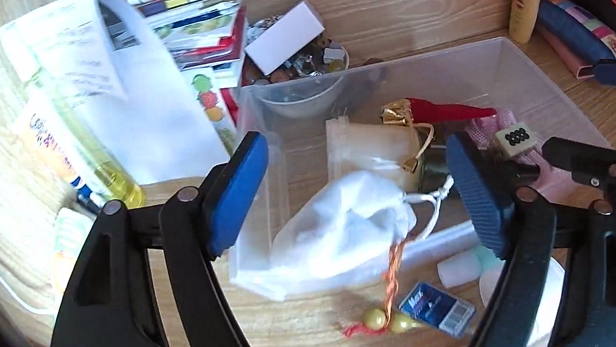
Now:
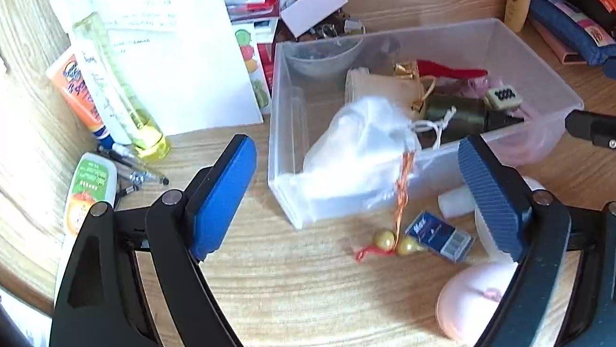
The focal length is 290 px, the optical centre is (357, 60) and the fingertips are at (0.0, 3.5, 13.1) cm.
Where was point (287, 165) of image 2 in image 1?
[258, 246]
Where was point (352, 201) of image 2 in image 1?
[337, 278]
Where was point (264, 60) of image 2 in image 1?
[230, 105]
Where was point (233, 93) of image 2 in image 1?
[199, 144]
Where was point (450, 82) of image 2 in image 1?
[452, 123]
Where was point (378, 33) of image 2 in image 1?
[364, 67]
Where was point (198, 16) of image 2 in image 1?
[142, 69]
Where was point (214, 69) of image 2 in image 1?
[172, 120]
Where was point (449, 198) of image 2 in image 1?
[450, 266]
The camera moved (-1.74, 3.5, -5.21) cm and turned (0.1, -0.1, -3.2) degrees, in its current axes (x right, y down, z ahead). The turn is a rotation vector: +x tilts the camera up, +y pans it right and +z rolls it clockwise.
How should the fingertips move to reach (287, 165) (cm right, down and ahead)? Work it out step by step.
Match in image 1: (258, 246)
Lens distortion: too large to triangulate
Depth ≈ 19.0 cm
Right of the camera ≈ -4.9 cm
Down from the camera ≈ 7.4 cm
From the fingertips = (right, down, depth) − fingertips = (-4.9, 7.4, 19.0) − (0.0, 3.5, 13.1) = (-4.9, 3.9, 5.9) cm
Would the fingertips close on that exact spot? no
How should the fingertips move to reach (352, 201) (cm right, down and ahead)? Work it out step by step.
Match in image 1: (337, 278)
Lens distortion: too large to triangulate
Depth ≈ 19.9 cm
Right of the camera ≈ -0.4 cm
Down from the camera ≈ 10.6 cm
From the fingertips = (right, down, depth) − fingertips = (-0.4, 10.6, 19.9) − (0.0, 3.5, 13.1) = (-0.4, 7.1, 6.8) cm
Would the fingertips close on that exact spot? no
